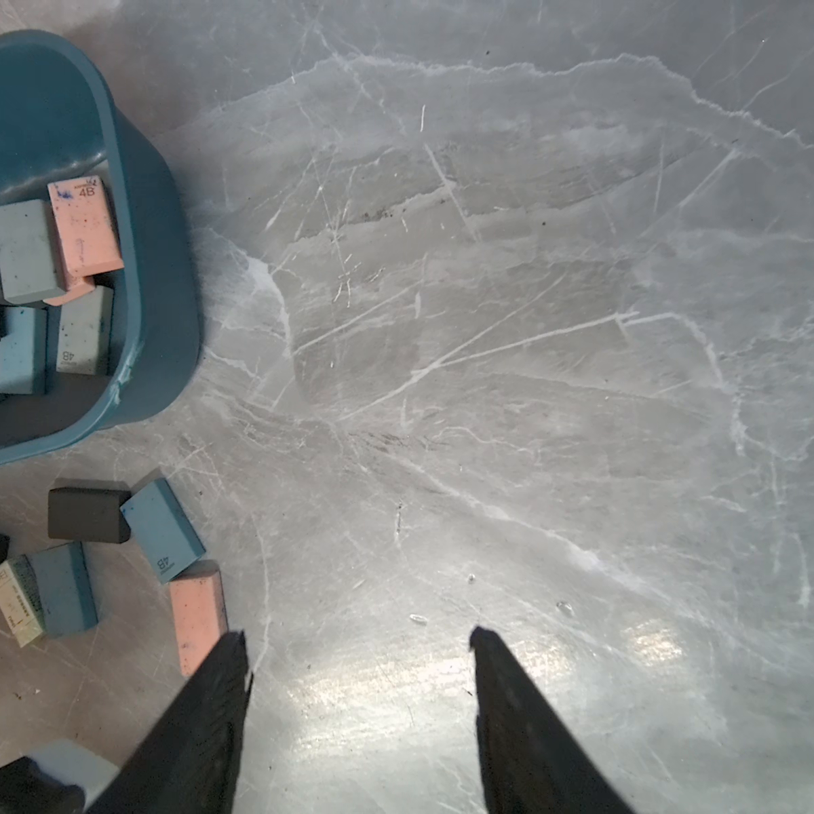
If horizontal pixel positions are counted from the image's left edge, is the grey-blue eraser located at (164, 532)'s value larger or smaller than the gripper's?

smaller

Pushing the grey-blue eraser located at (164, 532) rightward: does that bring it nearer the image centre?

yes

